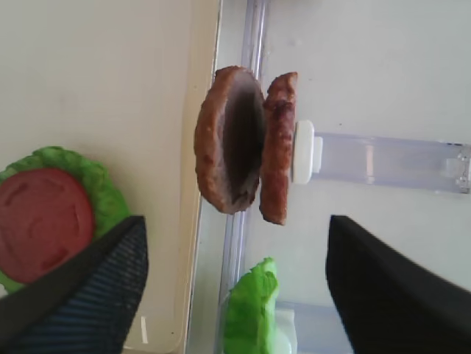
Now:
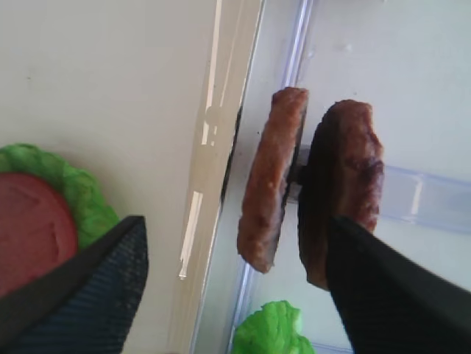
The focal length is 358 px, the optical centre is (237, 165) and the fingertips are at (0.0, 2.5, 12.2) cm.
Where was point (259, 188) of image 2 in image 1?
[202, 134]
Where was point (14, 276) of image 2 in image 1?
[48, 249]
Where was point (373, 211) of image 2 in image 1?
[286, 138]
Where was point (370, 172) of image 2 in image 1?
[280, 110]
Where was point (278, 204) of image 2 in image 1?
[218, 144]
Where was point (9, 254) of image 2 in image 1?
[43, 232]
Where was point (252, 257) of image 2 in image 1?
[208, 193]
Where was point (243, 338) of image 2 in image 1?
[237, 299]
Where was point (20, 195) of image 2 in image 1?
[50, 185]
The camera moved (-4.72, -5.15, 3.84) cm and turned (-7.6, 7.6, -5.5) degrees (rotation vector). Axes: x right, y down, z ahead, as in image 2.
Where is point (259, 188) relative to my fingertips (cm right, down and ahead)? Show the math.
In image 1: (202, 134)
Lens distortion: small
Corrected for the turn = (202, 134) rotated by (7.6, -7.6, 5.5) degrees = (157, 78)
Shift in y = 78 - 188 = -110 px
Pixels from centre = 78 - 165 = -87 px
Depth = (focal length * move down - pixels from centre * move ahead) / shift = (358 * (-5.15) - (-87) * 3.84) / (-110) = (-1843.7 - (-334.08)) / (-110) = -1509.62 / (-110) = 13.7 cm
Right of the camera = (x - centre x) * depth / focal length = (259 - 237) * 13.7 / 358 = 0.8 cm
Down from the camera = (y - centre y) * depth / focal length = (188 - 165) * 13.7 / 358 = 0.9 cm
Offset = (right, down, depth) - fingertips = (0.8, 0.9, 13.7) - (0.0, 2.5, 12.2) = (0.8, -1.6, 1.5) cm
Between the fingers? no
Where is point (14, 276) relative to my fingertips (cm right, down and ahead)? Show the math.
In image 1: (48, 249)
Lens distortion: small
Corrected for the turn = (48, 249) rotated by (7.6, -7.6, 5.5) degrees = (-19, 183)
Shift in y = 183 - 276 = -93 px
Pixels from centre = 183 - 165 = 18 px
Depth = (focal length * move down - pixels from centre * move ahead) / shift = (358 * (-5.15) - 18 * 3.84) / (-93) = (-1843.7 - 69.12) / (-93) = -1912.82 / (-93) = 20.6 cm
Right of the camera ~ -12.7 cm
Down from the camera ~ 6.3 cm
Offset = (right, down, depth) - fingertips = (-12.7, 6.3, 20.6) - (0.0, 2.5, 12.2) = (-12.7, 3.8, 8.4) cm
Between the fingers? no
